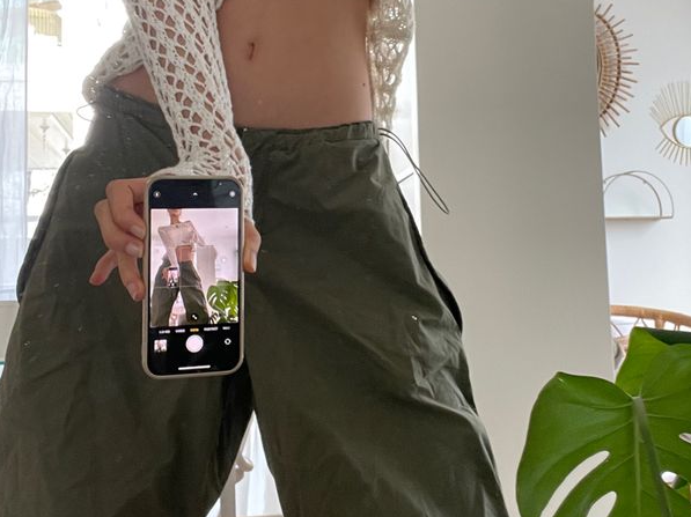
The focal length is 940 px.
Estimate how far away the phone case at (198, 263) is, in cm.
44.1
